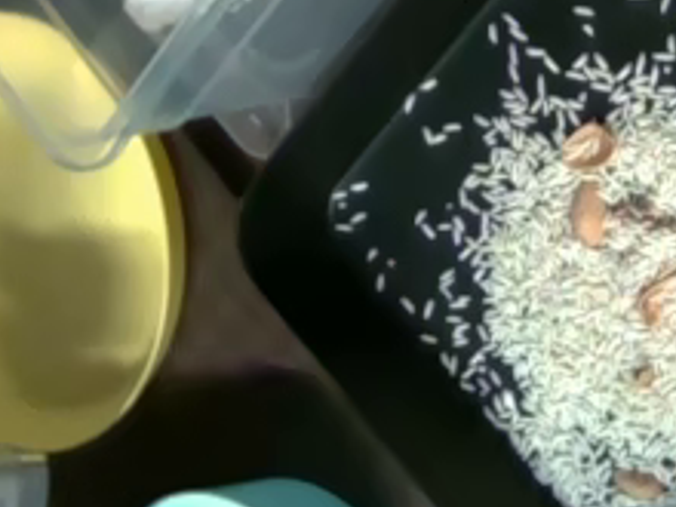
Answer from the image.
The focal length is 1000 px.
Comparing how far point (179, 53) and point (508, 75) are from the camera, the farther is point (508, 75).
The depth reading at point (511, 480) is 338 mm.
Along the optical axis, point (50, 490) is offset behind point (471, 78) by 153 mm.
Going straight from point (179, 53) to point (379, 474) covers 181 mm.
